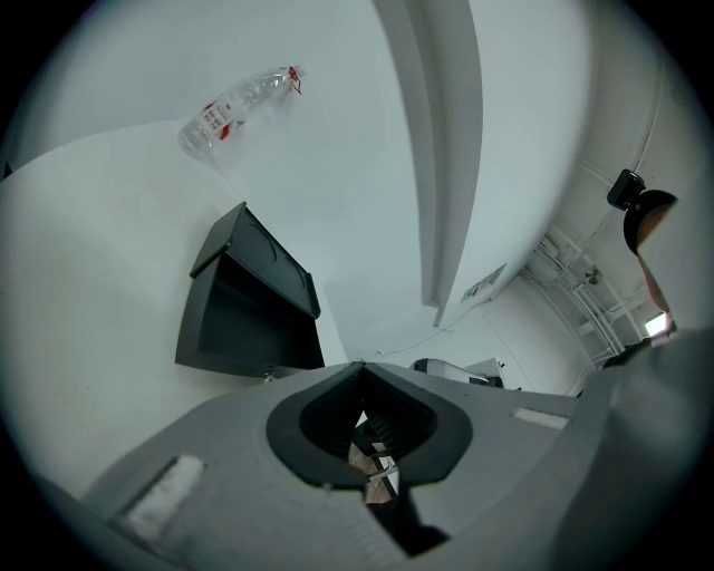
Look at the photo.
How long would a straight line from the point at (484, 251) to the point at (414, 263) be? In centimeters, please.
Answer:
44.9 cm
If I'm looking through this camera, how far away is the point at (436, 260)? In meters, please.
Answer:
1.055 m
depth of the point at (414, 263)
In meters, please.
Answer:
0.982 m
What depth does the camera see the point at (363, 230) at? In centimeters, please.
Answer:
66.4 cm
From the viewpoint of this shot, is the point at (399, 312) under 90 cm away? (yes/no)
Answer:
No
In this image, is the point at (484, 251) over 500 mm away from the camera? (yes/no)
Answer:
Yes
